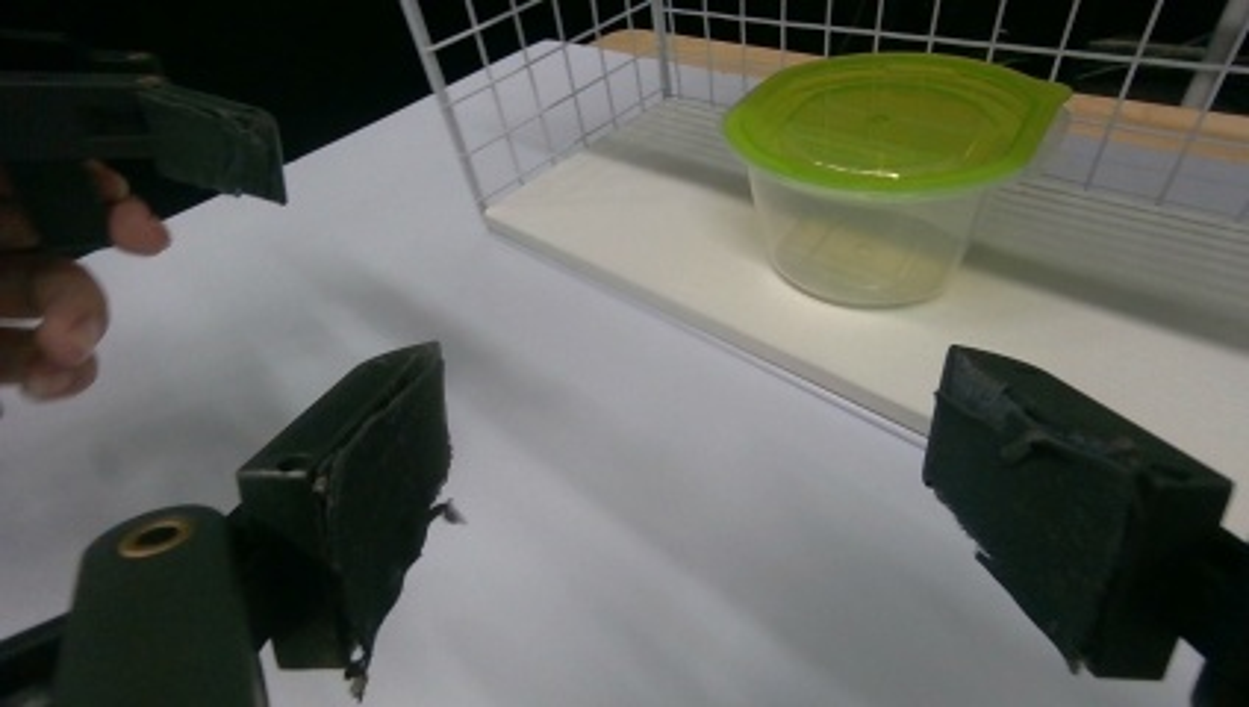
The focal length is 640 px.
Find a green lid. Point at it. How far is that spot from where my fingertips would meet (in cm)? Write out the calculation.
Where the fingertips would meet: pixel (673, 390), depth ≈ 11.2 cm
Green lid: pixel (873, 125), depth ≈ 22.3 cm
Ahead = object depth − fingertip depth = 22.3 − 11.2 = 11.1 cm
Right of the fingertips ≈ 7.9 cm
Down from the fingertips ≈ -8.6 cm
Straight-line distance = √(ahead² + right² + down²) = √(11.1² + 7.9² + (-8.6)²) = 16.1 cm
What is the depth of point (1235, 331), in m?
0.21
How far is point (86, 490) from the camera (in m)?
0.25
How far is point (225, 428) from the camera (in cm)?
26.8
